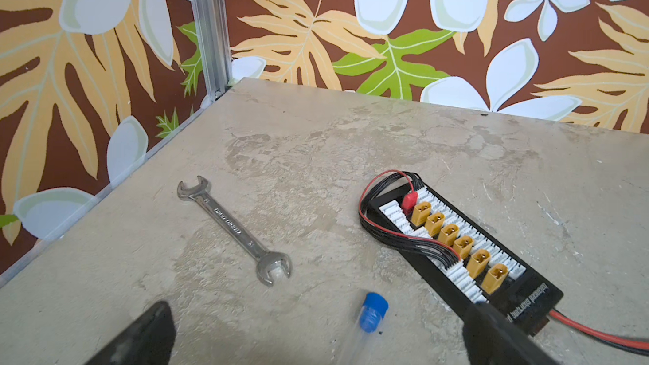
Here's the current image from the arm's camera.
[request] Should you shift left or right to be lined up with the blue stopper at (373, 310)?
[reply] right
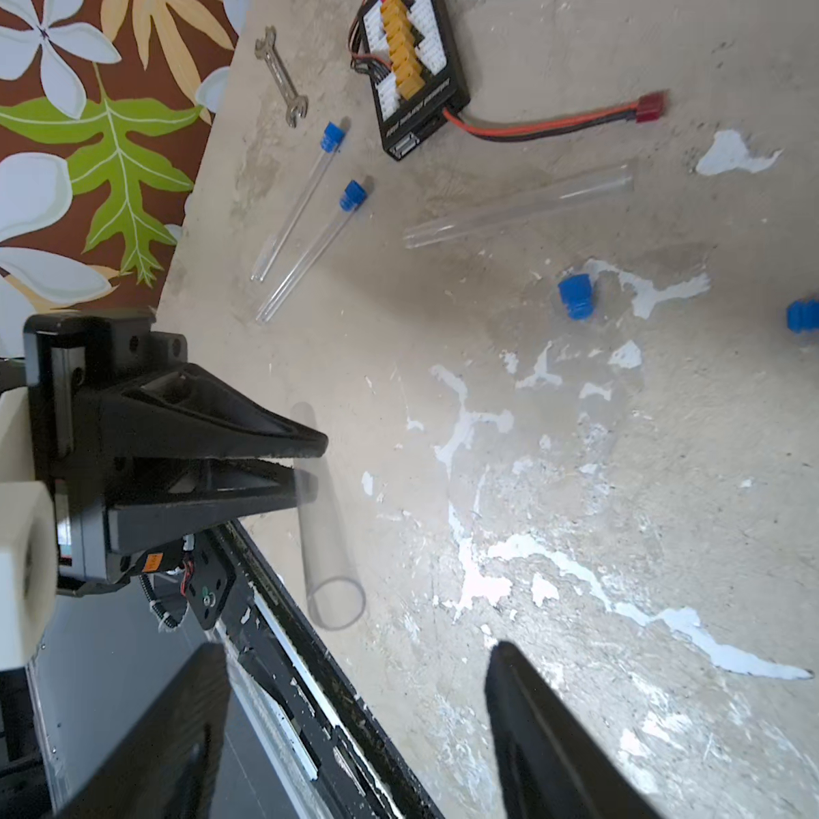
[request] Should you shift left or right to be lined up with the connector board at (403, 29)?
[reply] right
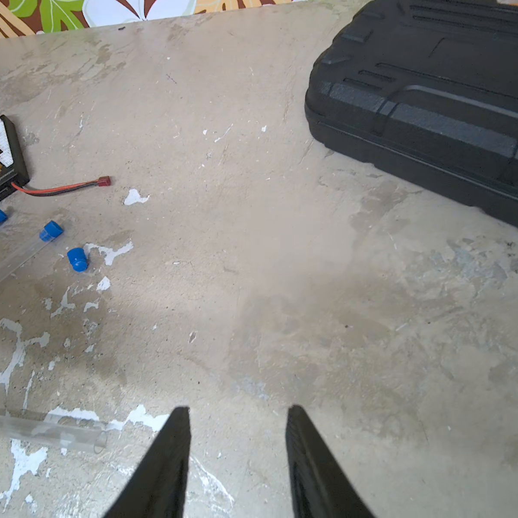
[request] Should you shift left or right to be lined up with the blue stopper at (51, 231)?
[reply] left
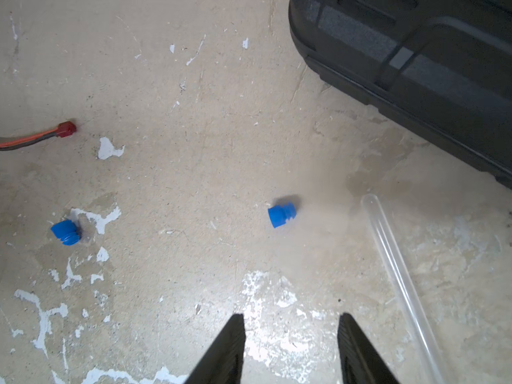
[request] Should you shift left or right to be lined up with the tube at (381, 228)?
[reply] right
